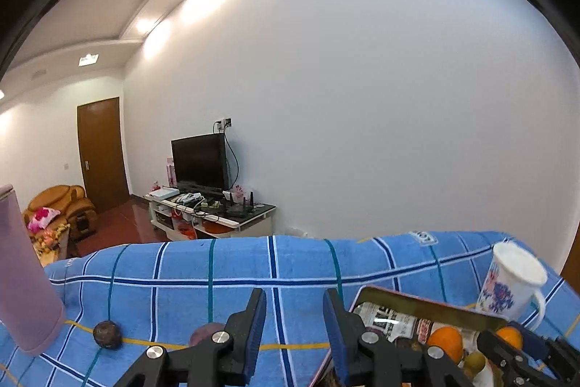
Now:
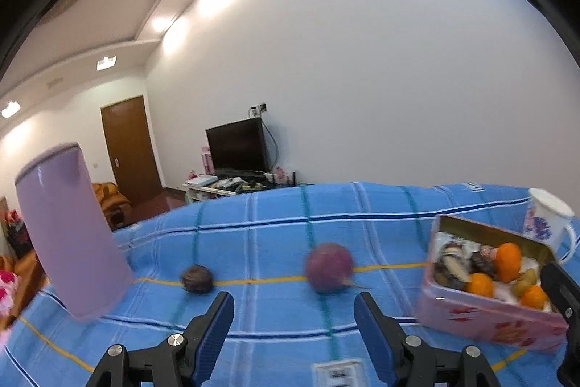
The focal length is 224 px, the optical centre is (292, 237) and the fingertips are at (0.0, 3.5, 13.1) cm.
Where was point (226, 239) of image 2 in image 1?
[135, 295]
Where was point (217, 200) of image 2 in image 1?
[137, 245]
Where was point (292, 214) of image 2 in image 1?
[196, 274]
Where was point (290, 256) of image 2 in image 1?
[188, 322]
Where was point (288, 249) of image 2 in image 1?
[187, 315]
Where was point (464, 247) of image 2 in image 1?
[390, 328]
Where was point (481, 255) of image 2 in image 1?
[410, 336]
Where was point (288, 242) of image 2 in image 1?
[188, 307]
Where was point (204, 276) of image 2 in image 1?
[112, 334]
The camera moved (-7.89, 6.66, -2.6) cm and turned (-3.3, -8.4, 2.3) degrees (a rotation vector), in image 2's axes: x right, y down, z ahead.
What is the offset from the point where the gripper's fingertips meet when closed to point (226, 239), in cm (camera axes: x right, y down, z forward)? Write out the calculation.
In image 1: (135, 295)
Lens distortion: too large to triangulate
Estimated depth ≈ 29.0 cm
Right of the camera ≈ -8.8 cm
Down from the camera ≈ 0.3 cm
From the fingertips = (right, down, depth) − fingertips = (-8.8, 0.3, 29.0) − (0.0, 3.5, 13.1) = (-8.8, -3.2, 15.9) cm
Is that point where the fingertips would close? no
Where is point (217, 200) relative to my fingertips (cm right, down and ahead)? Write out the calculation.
In image 1: (137, 245)
Lens distortion: too large to triangulate
Estimated depth ≈ 33.4 cm
Right of the camera ≈ -11.8 cm
Down from the camera ≈ -5.7 cm
From the fingertips = (right, down, depth) − fingertips = (-11.8, -5.7, 33.4) − (0.0, 3.5, 13.1) = (-11.8, -9.2, 20.3) cm
Is that point where the fingertips would close? no
